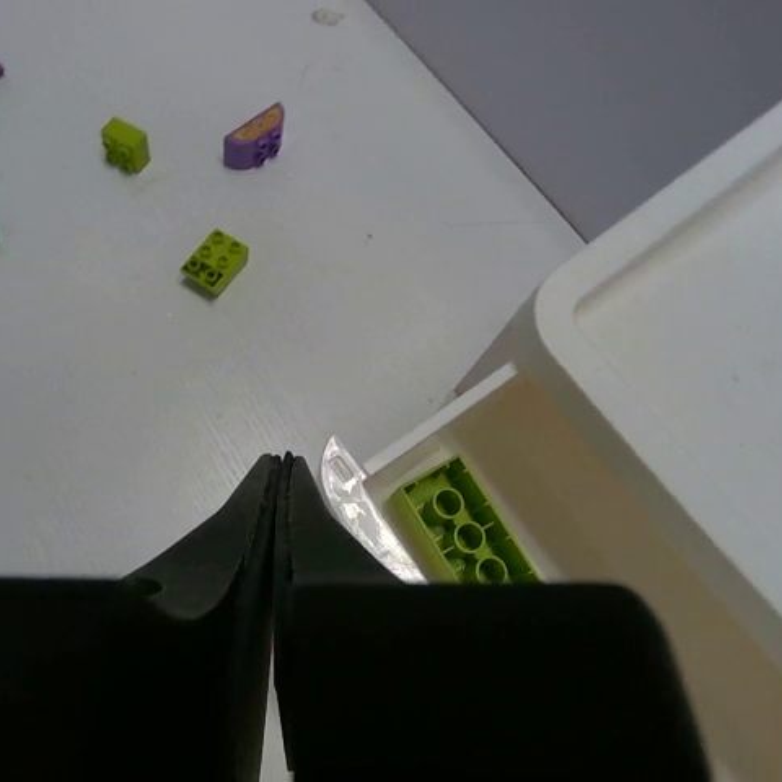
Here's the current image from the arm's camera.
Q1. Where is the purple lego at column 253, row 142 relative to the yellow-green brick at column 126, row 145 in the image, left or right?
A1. right

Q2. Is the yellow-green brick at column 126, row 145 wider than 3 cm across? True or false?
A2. true

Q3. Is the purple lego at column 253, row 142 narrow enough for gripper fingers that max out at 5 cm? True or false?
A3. true

